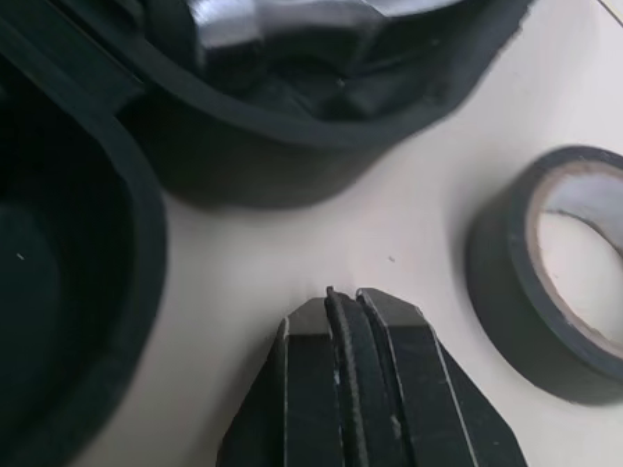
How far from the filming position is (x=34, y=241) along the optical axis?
0.287ft

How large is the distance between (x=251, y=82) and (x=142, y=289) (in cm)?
4.6

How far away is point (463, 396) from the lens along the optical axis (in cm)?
6.6

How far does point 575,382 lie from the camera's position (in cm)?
10.2

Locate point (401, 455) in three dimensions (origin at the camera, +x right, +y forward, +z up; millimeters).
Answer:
(10, 59, -25)

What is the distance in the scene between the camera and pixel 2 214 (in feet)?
0.287

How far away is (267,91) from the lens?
100 millimetres

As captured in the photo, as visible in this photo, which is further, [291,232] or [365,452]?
[291,232]

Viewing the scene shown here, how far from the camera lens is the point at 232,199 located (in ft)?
0.353

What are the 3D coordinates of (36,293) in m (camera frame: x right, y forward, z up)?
(-0.043, 0.085, -0.009)

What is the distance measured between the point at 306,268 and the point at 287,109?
0.031 meters

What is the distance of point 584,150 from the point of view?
12.3cm

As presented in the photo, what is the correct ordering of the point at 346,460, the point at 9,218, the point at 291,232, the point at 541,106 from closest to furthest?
the point at 346,460 < the point at 9,218 < the point at 291,232 < the point at 541,106

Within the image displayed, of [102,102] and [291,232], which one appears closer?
[102,102]

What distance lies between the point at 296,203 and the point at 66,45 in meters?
0.049

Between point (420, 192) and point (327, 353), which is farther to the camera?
point (420, 192)

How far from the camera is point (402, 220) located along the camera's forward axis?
0.118m

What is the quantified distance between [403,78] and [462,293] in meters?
0.046

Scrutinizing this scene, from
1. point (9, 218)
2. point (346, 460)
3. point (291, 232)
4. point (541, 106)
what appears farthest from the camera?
point (541, 106)

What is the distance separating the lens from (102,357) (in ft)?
0.215

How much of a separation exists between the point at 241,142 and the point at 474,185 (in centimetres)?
6.2

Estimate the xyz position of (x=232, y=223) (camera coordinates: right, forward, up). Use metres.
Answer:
(-0.015, 0.106, 0.002)

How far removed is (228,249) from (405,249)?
0.037 m
